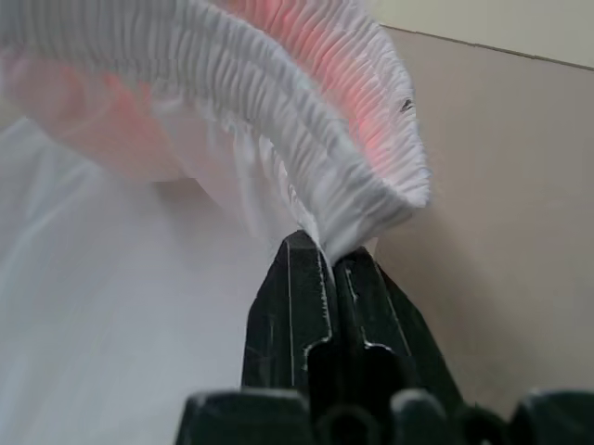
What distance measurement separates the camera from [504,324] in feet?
0.37

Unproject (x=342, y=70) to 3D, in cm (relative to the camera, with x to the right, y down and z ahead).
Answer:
(1.3, -4.1, 10.1)

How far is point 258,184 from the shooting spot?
99mm

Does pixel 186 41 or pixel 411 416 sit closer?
pixel 411 416

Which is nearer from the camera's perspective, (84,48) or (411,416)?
(411,416)

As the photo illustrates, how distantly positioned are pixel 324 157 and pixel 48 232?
0.574ft

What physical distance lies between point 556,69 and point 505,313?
150 mm

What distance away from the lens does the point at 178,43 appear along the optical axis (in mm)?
84

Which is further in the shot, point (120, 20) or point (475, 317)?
point (475, 317)

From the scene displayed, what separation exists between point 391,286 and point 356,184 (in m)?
0.02

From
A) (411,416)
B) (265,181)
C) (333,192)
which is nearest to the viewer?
(411,416)

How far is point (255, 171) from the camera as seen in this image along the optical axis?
97 millimetres

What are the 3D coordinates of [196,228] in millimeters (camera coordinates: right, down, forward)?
(-43, 4, 163)

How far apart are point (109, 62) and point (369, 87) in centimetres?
6.7

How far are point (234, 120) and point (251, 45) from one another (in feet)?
0.06

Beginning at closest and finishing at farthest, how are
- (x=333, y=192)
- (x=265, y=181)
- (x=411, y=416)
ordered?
1. (x=411, y=416)
2. (x=333, y=192)
3. (x=265, y=181)

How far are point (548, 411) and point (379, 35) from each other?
0.09 meters

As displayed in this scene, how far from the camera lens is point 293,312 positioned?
0.197 ft

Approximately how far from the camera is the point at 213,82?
3.49 inches

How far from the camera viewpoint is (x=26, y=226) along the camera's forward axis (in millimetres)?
194

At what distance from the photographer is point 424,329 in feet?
0.20

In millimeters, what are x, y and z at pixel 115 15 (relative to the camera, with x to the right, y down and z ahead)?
(-40, -46, 81)

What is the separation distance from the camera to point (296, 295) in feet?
0.20
